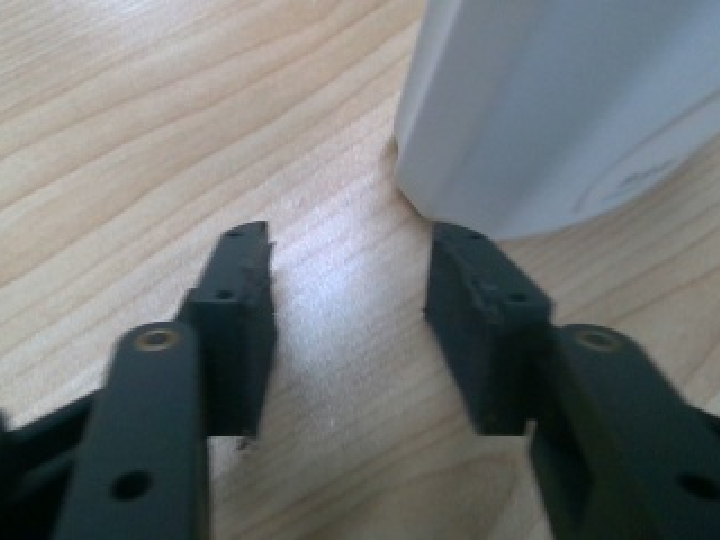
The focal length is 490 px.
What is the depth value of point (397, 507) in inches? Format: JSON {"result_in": 4.0}
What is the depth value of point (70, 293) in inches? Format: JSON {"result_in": 4.3}
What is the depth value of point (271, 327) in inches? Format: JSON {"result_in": 3.7}
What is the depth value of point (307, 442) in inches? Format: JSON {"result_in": 4.1}
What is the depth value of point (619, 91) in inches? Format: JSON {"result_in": 2.9}
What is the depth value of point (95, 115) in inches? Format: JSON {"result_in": 5.0}
